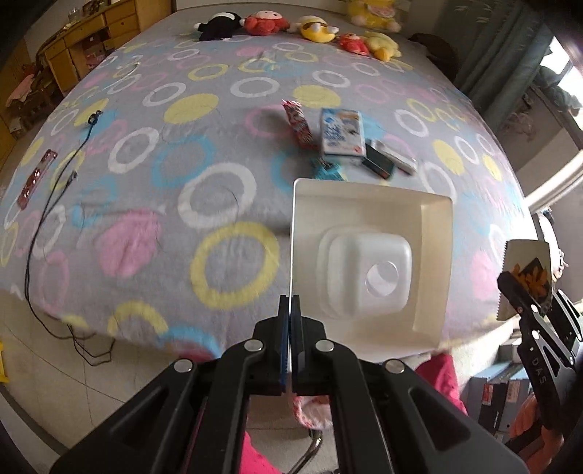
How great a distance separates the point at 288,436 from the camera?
1.728 feet

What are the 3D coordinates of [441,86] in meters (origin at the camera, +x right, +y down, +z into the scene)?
(0.687, -0.717, 0.635)

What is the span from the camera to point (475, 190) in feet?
1.28

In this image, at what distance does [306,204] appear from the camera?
0.12m

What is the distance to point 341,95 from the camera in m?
0.42

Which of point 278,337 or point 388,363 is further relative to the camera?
point 278,337

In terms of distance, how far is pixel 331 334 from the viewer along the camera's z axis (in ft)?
0.41

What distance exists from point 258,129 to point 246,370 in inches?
14.47

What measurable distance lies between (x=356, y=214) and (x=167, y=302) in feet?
0.75

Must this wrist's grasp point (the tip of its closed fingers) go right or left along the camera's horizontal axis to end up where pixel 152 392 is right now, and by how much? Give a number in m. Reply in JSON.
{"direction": "left", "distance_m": 0.041}

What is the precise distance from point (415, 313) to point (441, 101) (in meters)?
0.86

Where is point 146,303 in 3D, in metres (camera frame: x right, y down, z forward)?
(-0.172, 0.070, 0.223)

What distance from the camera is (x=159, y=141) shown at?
311 millimetres

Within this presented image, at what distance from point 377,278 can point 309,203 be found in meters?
0.05

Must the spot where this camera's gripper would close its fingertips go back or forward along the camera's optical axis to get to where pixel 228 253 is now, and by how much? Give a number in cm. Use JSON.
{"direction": "forward", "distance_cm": 13.0}

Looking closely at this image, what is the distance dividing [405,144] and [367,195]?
39.3 centimetres

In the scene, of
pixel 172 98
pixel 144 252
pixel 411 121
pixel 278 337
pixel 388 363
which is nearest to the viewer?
pixel 388 363

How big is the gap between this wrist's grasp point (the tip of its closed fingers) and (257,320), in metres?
0.12

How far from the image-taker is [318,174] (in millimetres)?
298

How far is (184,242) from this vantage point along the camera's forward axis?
0.26 meters

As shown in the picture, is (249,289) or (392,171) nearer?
(249,289)

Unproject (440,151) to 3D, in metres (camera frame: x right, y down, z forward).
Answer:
(0.365, -0.226, 0.415)

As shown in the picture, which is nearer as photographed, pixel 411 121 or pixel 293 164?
pixel 293 164

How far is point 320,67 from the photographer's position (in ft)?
1.56

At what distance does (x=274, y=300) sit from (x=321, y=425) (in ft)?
1.23

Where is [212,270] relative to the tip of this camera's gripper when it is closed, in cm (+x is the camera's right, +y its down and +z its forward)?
(-9.0, -0.6, 12.0)

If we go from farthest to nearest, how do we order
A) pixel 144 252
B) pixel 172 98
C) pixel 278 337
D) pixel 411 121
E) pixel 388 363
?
pixel 411 121 → pixel 172 98 → pixel 144 252 → pixel 278 337 → pixel 388 363
